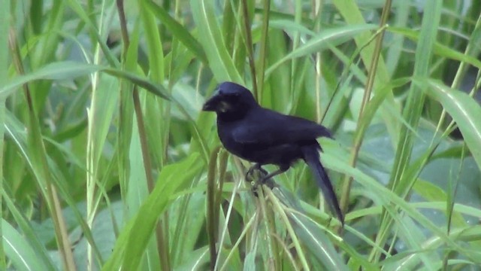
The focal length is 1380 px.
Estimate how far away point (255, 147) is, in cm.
101.8
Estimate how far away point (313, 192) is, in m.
1.166
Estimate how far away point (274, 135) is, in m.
1.015
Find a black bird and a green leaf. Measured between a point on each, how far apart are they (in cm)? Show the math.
Black bird: at (268, 136), depth: about 101.9 cm
Green leaf: at (322, 42), depth: about 98.1 cm
Gap in the image plane: about 7.7 cm
Depth gap = 101.9 - 98.1 = 3.8 cm
Total distance = sqrt(gap in the image plane^2 + depth gap^2) = sqrt(7.7^2 + 3.8^2) = 8.6 cm
